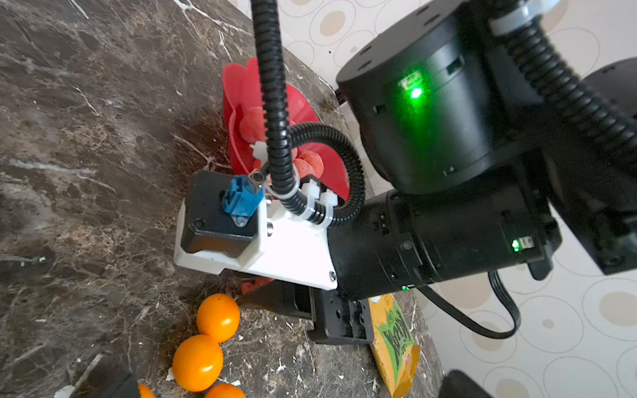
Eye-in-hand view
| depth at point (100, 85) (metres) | 0.24 |
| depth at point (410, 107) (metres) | 0.13 |
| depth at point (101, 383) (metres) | 0.16 |
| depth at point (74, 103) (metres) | 0.22 |
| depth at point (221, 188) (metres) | 0.15 |
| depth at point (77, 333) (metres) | 0.16 |
